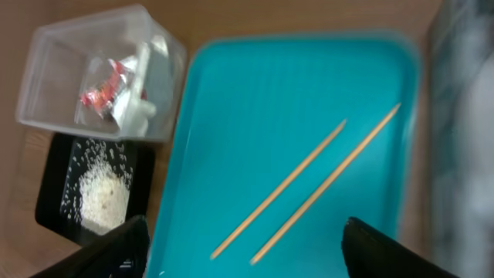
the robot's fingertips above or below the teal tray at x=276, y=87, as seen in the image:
below
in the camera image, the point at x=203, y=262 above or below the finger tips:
below
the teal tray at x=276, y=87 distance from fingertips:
262mm
